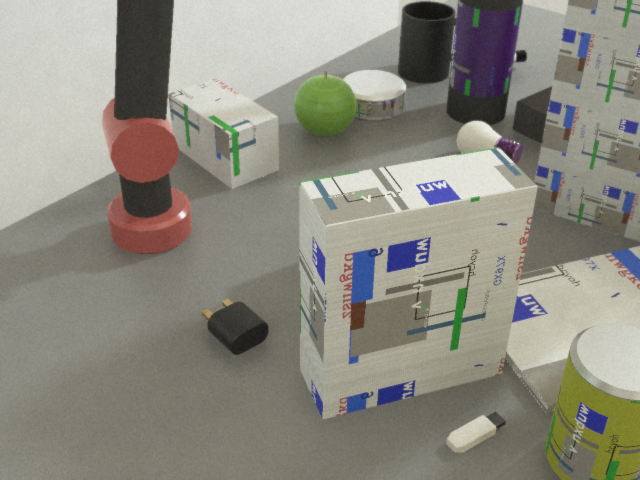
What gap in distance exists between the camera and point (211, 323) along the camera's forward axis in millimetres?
740

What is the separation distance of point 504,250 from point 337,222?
0.144m

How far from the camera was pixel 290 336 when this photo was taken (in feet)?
2.474

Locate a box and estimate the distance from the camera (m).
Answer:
(409,277), 0.617 m

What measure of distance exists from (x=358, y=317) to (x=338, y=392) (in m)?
0.075

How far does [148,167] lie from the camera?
2.611ft

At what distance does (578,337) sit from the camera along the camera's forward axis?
597 millimetres

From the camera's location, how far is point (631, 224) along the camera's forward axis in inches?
34.18

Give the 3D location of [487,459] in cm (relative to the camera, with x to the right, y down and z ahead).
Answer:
(12.7, 16.7, 64.6)

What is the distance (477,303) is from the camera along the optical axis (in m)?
0.657

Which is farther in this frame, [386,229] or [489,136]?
[489,136]

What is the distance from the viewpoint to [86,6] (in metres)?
1.042

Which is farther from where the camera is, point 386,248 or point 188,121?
point 188,121

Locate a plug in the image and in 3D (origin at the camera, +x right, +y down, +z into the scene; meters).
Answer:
[474,432], at (0.119, 0.149, 0.655)

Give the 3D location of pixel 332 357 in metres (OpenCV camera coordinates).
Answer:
(0.009, 0.088, 0.638)

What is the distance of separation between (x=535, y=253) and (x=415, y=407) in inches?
9.88

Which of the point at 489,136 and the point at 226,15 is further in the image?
the point at 226,15

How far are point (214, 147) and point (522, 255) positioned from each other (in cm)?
41.9

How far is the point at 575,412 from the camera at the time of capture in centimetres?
58.8
